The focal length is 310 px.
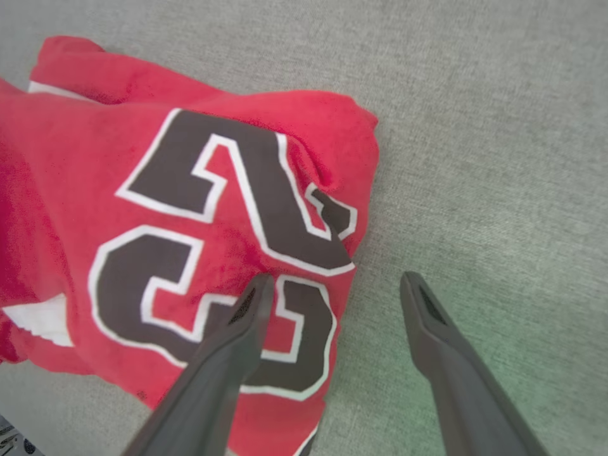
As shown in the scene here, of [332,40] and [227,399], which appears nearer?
[227,399]

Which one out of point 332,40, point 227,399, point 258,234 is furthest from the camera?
point 332,40

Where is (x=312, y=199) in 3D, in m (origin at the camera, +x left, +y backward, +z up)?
(-0.003, -0.103, 0.010)

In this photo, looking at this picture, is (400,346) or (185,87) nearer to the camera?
(400,346)

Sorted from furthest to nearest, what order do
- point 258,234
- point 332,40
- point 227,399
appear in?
point 332,40 > point 258,234 > point 227,399

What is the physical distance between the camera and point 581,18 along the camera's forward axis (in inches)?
4.90

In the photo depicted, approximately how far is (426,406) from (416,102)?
0.415 feet

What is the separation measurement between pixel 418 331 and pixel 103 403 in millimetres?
175

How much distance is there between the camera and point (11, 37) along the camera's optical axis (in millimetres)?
235

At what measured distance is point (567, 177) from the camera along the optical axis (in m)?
0.11

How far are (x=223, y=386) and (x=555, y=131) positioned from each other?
0.15m

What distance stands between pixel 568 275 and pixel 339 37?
0.14 metres

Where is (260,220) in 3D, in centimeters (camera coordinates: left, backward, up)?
(1.3, -9.4, 0.2)

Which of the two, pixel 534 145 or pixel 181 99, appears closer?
pixel 534 145

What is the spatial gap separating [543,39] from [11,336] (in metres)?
0.30

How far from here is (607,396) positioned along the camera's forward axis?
9.9cm

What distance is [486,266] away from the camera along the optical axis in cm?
11.6

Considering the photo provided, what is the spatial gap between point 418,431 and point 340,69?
0.526ft

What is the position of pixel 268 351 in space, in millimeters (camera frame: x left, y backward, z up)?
(11, -101, -39)

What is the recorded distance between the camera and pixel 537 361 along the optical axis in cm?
10.7

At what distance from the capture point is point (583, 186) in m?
0.11

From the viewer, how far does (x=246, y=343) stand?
0.259 feet

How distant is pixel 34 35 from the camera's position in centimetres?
22.4
